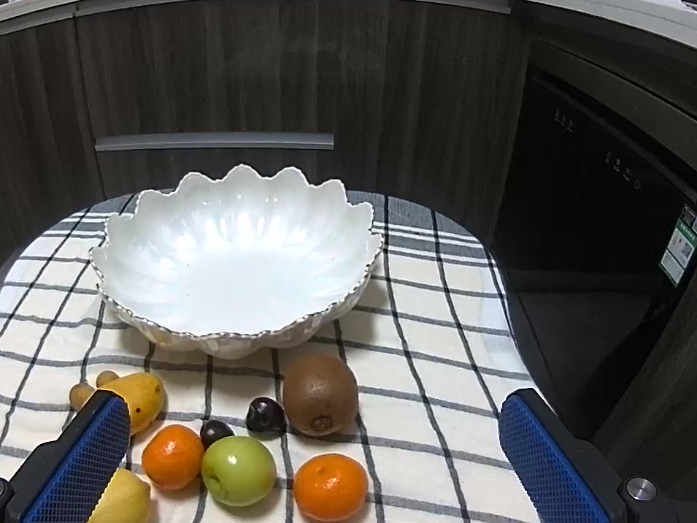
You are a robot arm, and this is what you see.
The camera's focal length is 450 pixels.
[request] Tell me whether the green apple has to head closer to the camera or farther from the camera to reach the white scalloped bowl at (228, 268).
[reply] Farther
[request] Would a person carrying the kiwi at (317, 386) over to the lemon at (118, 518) have to move it toward the right or the left side of the photo?
[reply] Left
[request] Vertically in the frame, which direction is the green apple from the white scalloped bowl at (228, 268): down or up?
[reply] Down
[request] Taking the lemon as the fixed target, in which direction, right or left, must the white scalloped bowl at (228, 268) travel within the frame?
[reply] Left
